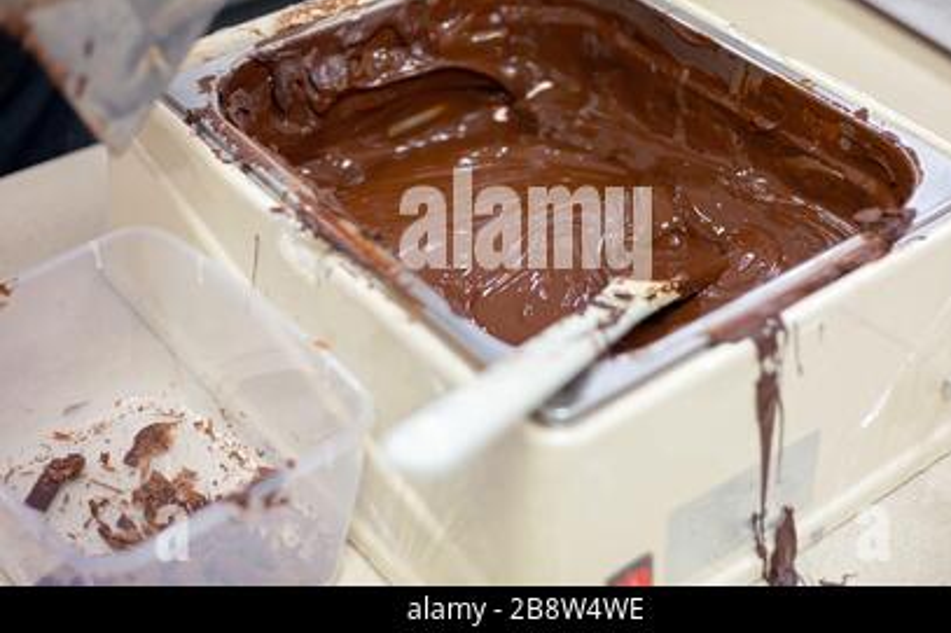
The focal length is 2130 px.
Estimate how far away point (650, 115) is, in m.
1.39
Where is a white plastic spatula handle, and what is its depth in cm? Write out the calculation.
Position in the image: (519, 381)
Edge pixels: (396, 465), (671, 283)
Size in the image = sqrt((671 - 396)^2 + (465 - 283)^2) = 330 px
Actual size ≈ 15.9 cm
Depth = focal length * actual size / size in the image = 2130 * 15.9 / 330 = 102.6 cm
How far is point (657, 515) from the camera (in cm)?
109.1
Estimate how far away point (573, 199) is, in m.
1.35
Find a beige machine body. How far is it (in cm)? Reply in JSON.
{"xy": [646, 433], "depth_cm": 106.1}
